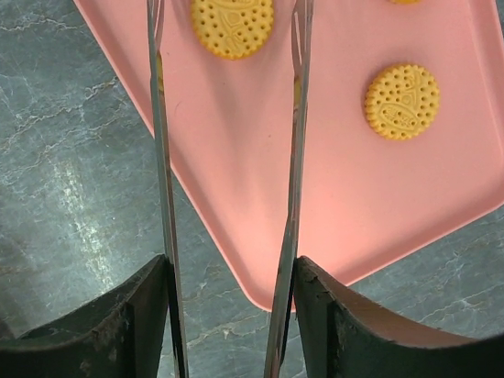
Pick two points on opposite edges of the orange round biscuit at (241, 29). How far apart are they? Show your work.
Real span: about 4.5 cm
Opposite edges: (194, 29), (271, 29)
Span in pixels = 271 - 194 = 77 px
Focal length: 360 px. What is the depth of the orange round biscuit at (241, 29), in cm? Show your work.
Distance = focal length * real span / span in pixels = 360 * 4.5 / 77 = 21.0 cm
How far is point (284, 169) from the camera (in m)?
0.24
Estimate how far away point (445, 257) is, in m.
0.28
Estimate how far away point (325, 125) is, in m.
0.24
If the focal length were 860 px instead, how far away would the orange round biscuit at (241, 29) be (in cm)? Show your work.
Distance = focal length * real span / span in pixels = 860 * 4.5 / 77 = 50.3 cm
